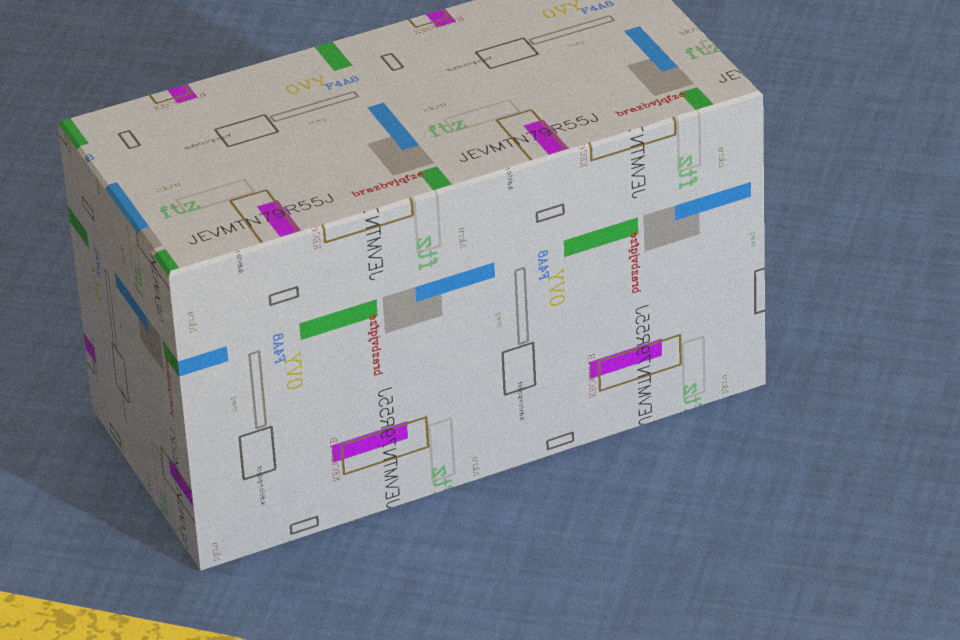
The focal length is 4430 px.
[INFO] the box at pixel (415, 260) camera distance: 0.907 metres.
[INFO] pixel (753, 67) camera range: 1.071 metres.
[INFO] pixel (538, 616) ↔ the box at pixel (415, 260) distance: 0.077 metres.
